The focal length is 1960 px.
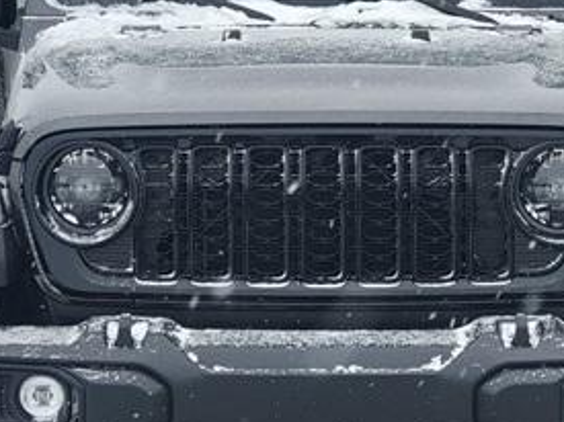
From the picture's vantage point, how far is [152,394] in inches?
159

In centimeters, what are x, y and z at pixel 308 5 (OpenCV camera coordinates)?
(7, -56, 535)

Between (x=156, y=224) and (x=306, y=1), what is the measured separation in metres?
1.27

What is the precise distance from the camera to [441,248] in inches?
169

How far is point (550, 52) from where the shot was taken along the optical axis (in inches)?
186

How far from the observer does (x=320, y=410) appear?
13.1ft

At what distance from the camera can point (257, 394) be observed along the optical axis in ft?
13.1

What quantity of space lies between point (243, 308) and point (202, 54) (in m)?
0.67

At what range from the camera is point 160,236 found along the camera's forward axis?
14.2ft

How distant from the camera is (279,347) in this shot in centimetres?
404

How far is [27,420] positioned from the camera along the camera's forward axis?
4.14 metres

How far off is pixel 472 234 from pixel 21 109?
3.56 ft

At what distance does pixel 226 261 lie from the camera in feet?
14.1

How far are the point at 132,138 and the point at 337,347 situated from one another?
675 mm

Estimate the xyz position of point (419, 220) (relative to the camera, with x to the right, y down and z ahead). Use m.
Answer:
(0.30, 0.02, 4.28)

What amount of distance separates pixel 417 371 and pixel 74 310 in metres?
0.85

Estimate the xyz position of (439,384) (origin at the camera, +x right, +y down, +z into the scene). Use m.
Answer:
(0.32, 0.35, 4.01)

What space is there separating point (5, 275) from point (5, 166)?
1.00 feet
